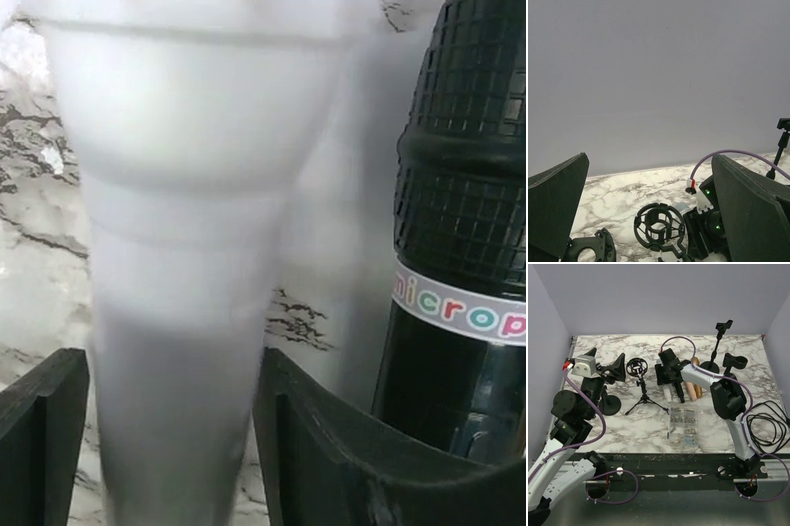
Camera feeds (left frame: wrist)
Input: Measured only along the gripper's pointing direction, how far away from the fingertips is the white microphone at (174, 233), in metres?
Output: 0.009
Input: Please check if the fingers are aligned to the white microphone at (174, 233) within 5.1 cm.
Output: yes
